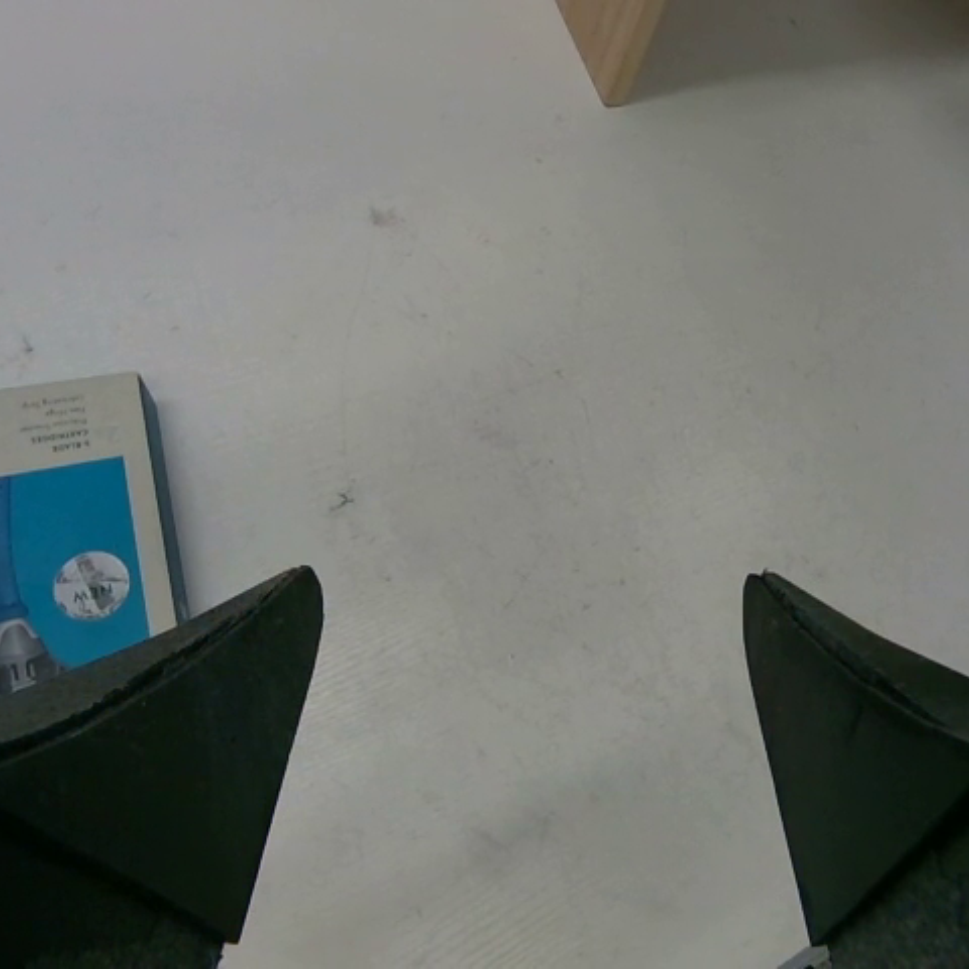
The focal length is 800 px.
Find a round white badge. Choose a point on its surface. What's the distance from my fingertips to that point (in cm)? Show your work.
Where the fingertips would meet: pixel (534, 585), depth: about 14.9 cm
Round white badge: pixel (91, 586), depth: about 32.1 cm
Forward = object depth - fingertip depth = 32.1 - 14.9 = 17.2 cm
Right of the fingertips: about -18.6 cm
Down from the fingertips: about 2.1 cm
Straight-line distance = sqrt(forward^2 + right^2 + down^2) = sqrt(17.2^2 + (-18.6)^2 + 2.1^2) = 25.4 cm
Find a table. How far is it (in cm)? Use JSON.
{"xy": [505, 445], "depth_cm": 42.3}
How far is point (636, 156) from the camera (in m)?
0.511
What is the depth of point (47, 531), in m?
0.323
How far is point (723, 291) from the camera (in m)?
0.491
